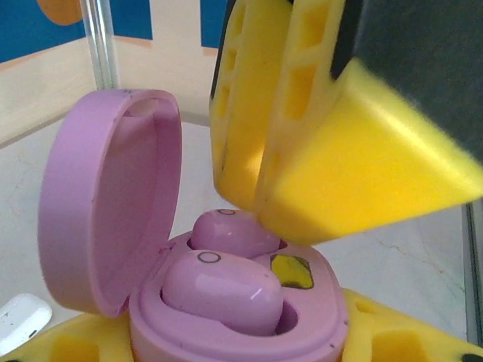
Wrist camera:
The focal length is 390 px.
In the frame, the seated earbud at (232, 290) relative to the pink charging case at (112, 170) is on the right.
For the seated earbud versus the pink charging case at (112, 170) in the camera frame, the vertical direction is down.
